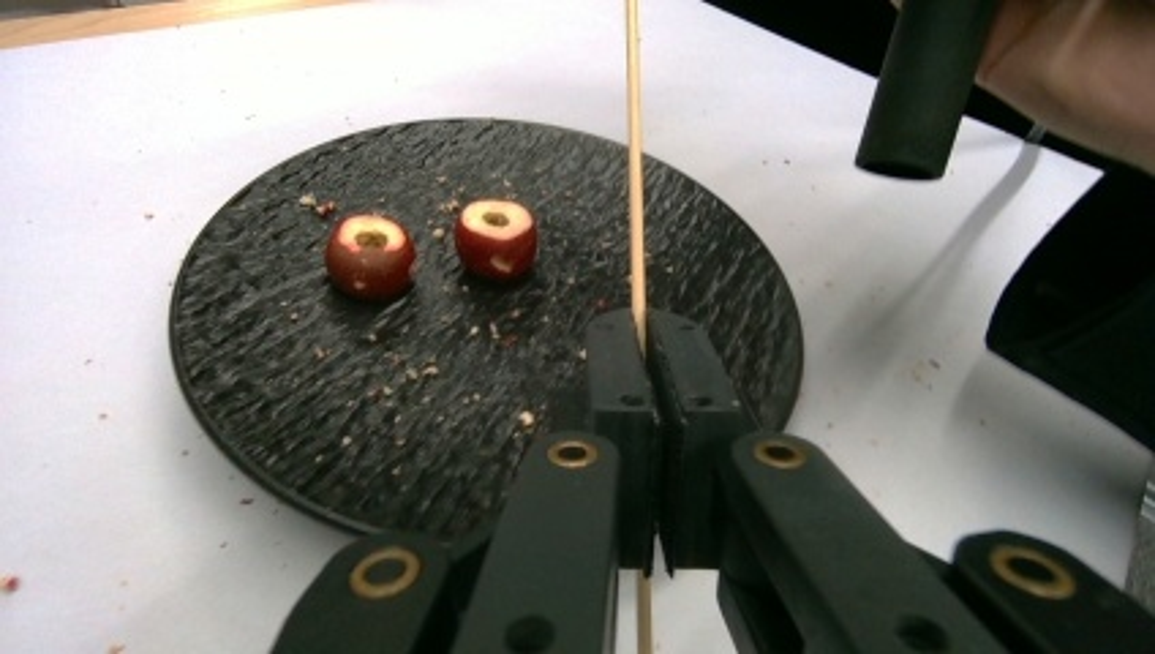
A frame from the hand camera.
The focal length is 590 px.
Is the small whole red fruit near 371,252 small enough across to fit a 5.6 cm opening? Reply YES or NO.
YES
